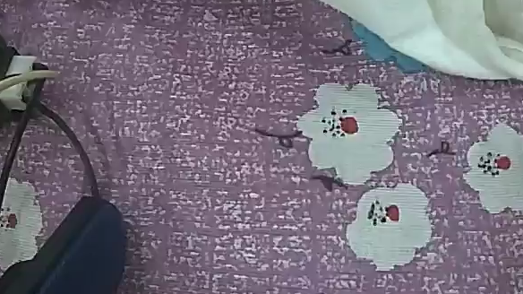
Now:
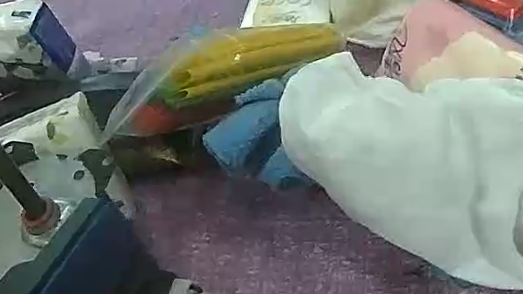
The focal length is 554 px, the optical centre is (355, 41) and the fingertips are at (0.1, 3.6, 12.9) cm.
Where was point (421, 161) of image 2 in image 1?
out of view
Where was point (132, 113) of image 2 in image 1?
out of view
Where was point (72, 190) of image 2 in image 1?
out of view
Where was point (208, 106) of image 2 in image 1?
out of view
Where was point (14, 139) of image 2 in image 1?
out of view
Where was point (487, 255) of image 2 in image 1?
[443, 26]
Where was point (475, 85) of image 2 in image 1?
out of view
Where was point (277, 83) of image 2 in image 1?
out of view
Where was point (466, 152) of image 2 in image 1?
out of view
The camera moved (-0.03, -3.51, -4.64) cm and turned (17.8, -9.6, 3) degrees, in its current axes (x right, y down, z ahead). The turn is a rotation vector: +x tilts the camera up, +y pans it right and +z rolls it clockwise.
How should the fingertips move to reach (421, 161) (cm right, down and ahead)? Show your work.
Same point in image 1: out of view, so can't triangulate
Estimated depth ~ 15.6 cm
Right of the camera = (x - centre x) * depth / focal length = (421 - 355) * 15.6 / 554 = 1.9 cm
Down from the camera = (y - centre y) * depth / focal length = (161 - 41) * 15.6 / 554 = 3.4 cm
Offset = (right, down, depth) - fingertips = (1.9, 3.4, 15.6) - (0.1, 3.6, 12.9) = (1.8, -0.2, 2.7) cm
Would closing now pinch that exact spot? no
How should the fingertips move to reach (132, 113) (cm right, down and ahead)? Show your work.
Same point in image 1: out of view, so can't triangulate
Estimated depth ~ 19.5 cm
Right of the camera ~ -8.4 cm
Down from the camera ~ 2.7 cm
Offset = (right, down, depth) - fingertips = (-8.4, 2.7, 19.5) - (0.1, 3.6, 12.9) = (-8.5, -0.9, 6.6) cm
Would closing now pinch that exact spot? no
